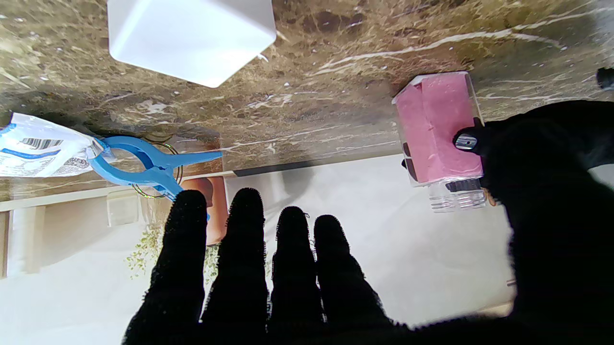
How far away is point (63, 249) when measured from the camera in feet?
1.888

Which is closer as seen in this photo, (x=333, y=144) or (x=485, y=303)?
(x=333, y=144)

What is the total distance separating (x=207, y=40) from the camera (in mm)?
118

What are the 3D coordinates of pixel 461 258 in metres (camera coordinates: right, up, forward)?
(0.422, -0.227, 0.672)

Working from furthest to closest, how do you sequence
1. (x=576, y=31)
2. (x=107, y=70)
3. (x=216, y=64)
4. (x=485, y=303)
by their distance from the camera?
(x=485, y=303), (x=576, y=31), (x=107, y=70), (x=216, y=64)

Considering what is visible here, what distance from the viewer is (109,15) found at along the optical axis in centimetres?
11.9

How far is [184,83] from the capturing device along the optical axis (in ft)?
0.666

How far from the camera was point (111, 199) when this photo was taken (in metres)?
0.592

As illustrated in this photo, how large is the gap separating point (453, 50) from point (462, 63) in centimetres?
3.4

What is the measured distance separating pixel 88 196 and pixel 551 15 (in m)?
0.763

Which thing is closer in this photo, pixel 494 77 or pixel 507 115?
pixel 494 77

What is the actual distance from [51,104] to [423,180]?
0.329 meters

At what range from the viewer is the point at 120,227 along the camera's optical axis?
60.0 centimetres

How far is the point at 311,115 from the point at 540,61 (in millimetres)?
241

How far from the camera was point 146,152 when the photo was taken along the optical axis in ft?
0.975

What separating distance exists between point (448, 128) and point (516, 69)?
113 millimetres

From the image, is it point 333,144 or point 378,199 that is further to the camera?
point 378,199

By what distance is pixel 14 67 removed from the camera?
155mm

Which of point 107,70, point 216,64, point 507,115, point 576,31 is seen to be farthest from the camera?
point 507,115

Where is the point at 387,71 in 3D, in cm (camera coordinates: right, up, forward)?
(8.0, 9.0, 23.4)

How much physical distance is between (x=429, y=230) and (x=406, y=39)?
61.5 centimetres

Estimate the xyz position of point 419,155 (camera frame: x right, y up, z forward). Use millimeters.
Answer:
(122, 16, 264)

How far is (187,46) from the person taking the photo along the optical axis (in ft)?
0.391
